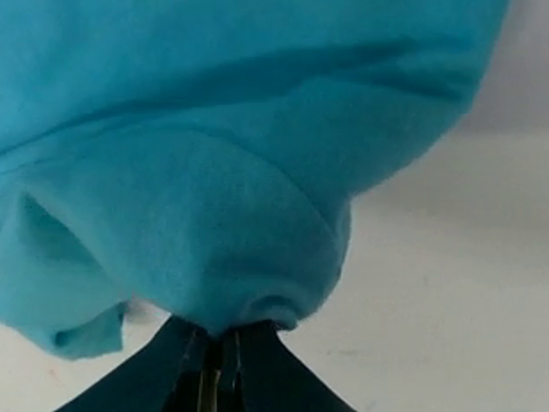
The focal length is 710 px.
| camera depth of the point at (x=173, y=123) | 6.3in |
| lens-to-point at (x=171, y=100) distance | 6.3in |
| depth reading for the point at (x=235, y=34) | 5.7in |
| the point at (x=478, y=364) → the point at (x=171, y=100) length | 4.7in |
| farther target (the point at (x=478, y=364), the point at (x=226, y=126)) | the point at (x=478, y=364) |
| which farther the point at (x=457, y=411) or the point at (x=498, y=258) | the point at (x=457, y=411) |
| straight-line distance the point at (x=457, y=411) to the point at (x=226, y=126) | 5.1in |
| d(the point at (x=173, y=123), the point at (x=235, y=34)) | 1.1in |
